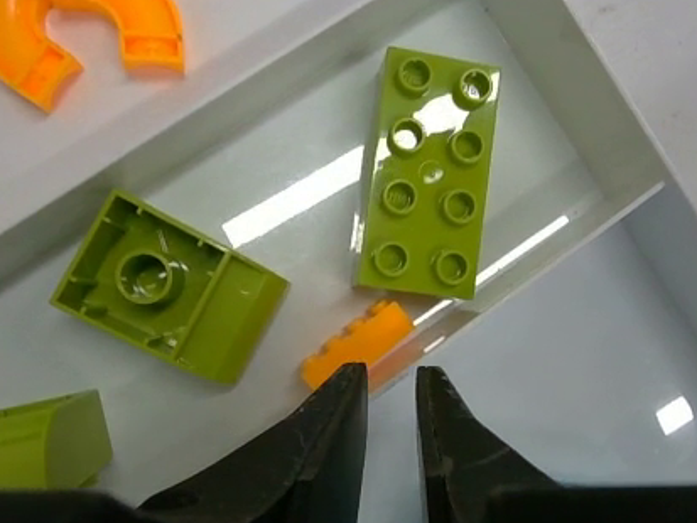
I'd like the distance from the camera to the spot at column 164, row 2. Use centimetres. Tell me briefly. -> Roughly 18.6 centimeters from the viewpoint.
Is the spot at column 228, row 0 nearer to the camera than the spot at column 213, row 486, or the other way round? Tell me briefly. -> It's the spot at column 213, row 486.
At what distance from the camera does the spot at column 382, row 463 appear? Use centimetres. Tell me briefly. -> It's 18.9 centimeters away.
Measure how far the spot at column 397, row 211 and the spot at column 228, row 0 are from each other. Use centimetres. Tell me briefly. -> Straight line: 7.9 centimeters.
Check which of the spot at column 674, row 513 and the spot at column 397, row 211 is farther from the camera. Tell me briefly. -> The spot at column 397, row 211 is the more distant one.
